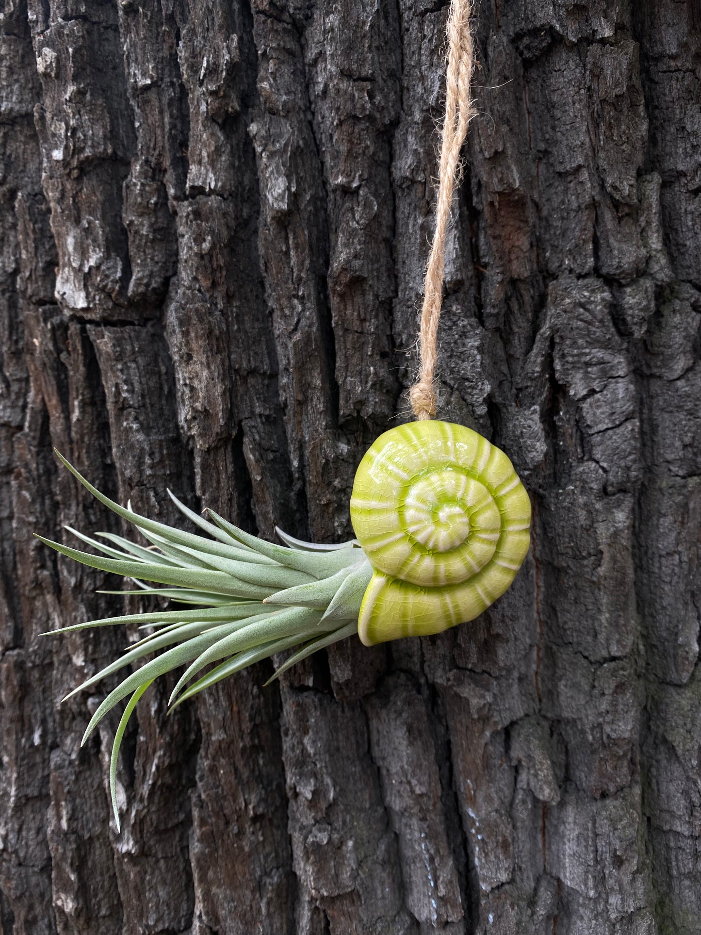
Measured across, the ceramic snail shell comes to 51 mm.
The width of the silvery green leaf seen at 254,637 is 7 mm.
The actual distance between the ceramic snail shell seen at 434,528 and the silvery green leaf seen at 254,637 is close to 62 mm.
